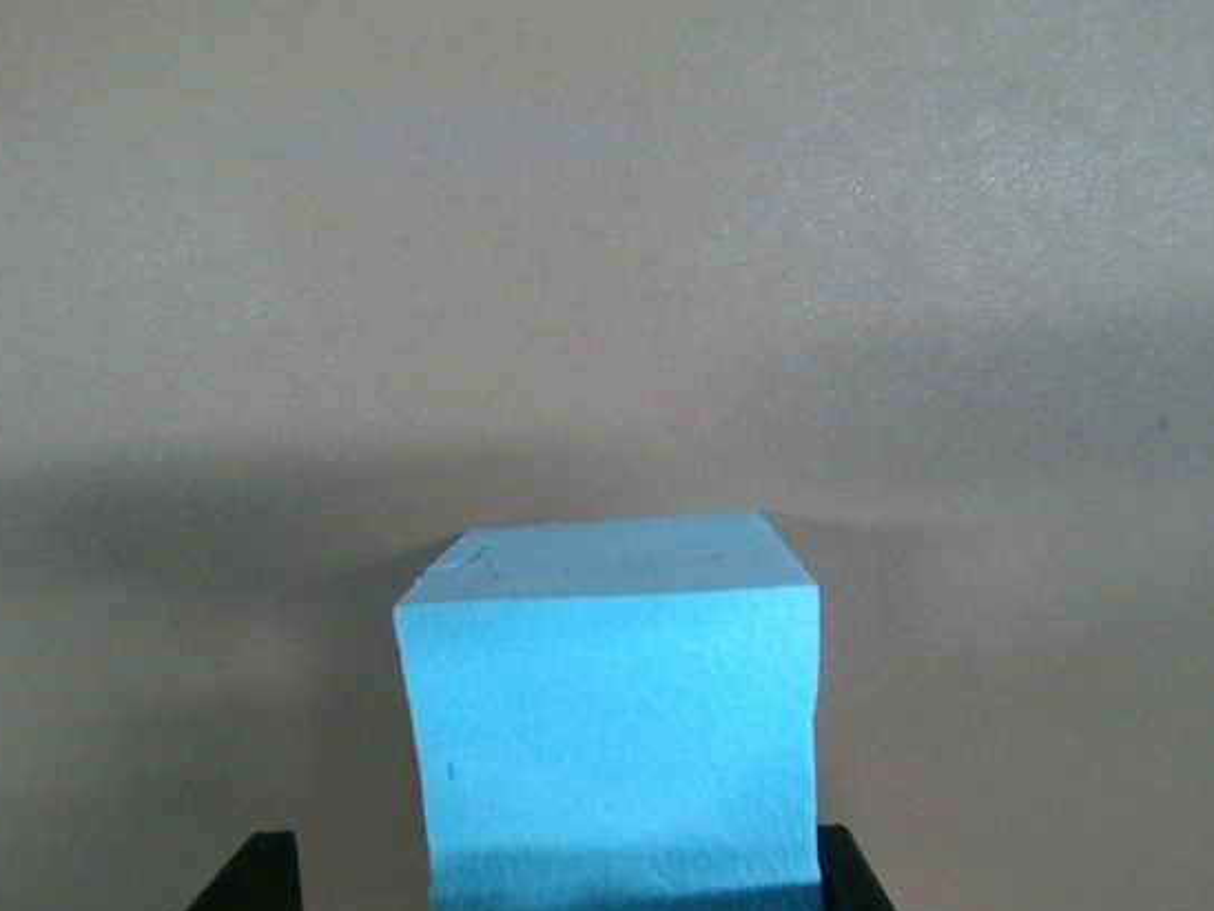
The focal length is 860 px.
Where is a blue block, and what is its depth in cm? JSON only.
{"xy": [612, 677], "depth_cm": 11.8}
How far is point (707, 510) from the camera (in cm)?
16.5
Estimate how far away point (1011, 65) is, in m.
0.150
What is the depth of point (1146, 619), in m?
0.168
